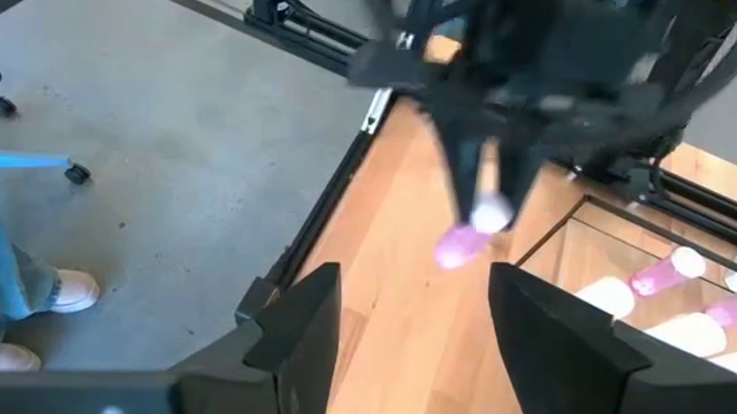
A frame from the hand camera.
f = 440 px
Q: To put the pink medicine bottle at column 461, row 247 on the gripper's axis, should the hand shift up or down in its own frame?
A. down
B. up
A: A
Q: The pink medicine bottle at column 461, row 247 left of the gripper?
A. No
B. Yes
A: A
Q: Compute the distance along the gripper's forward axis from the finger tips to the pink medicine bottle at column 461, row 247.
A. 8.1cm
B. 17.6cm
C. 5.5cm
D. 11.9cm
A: B
